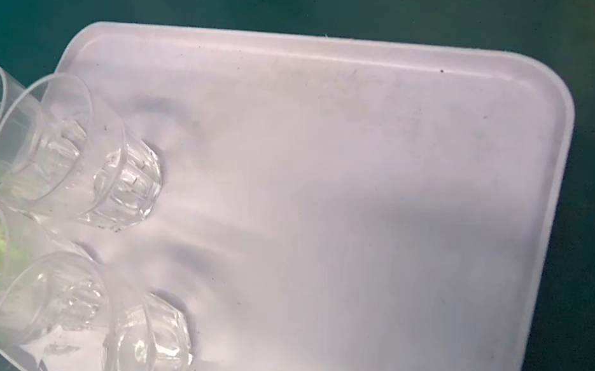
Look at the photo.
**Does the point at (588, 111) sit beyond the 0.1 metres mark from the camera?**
yep

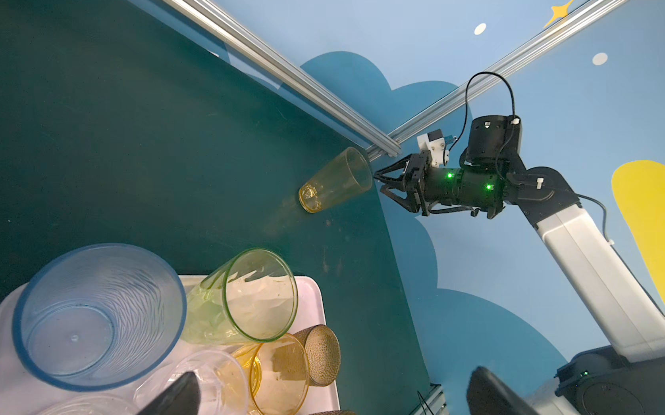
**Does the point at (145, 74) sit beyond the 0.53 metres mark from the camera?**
nope

